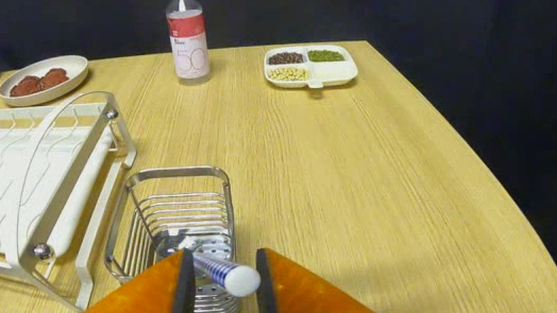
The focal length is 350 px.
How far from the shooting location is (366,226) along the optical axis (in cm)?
30.8

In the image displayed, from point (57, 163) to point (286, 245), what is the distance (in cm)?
28.0

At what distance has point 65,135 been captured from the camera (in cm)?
39.3

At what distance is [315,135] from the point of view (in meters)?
0.42

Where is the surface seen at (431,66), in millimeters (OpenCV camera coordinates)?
(366, -227, 739)

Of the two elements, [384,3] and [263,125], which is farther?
[384,3]

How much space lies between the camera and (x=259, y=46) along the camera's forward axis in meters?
0.66

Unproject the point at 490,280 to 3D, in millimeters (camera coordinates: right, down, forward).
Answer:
(192, 132, 248)

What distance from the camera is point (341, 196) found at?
1.107 ft

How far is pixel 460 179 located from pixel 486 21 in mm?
533

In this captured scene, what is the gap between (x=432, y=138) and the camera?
1.310ft

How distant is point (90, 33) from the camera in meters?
0.67

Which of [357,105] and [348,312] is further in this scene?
[357,105]

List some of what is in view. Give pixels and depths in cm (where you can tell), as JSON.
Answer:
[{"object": "spoon", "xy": [222, 273]}, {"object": "table", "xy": [382, 184], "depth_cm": 34.8}, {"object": "wire basket", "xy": [174, 215]}]

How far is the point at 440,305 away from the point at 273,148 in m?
0.26

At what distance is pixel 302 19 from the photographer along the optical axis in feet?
2.25

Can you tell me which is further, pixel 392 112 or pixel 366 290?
pixel 392 112

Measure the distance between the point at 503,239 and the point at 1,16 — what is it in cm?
109.2
